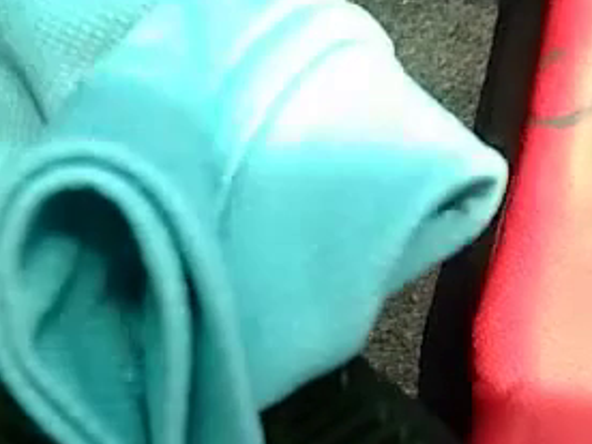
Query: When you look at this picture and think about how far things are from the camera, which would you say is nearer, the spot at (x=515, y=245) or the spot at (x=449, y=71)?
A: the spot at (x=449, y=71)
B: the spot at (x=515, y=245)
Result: B: the spot at (x=515, y=245)
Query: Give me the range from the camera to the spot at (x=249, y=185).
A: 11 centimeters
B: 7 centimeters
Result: A: 11 centimeters
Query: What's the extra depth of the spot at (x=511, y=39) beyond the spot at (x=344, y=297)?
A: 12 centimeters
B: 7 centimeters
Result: A: 12 centimeters
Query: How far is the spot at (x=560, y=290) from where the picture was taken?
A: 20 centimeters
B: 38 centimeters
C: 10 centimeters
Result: A: 20 centimeters
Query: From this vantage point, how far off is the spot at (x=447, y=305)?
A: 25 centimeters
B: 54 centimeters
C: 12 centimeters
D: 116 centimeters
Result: A: 25 centimeters
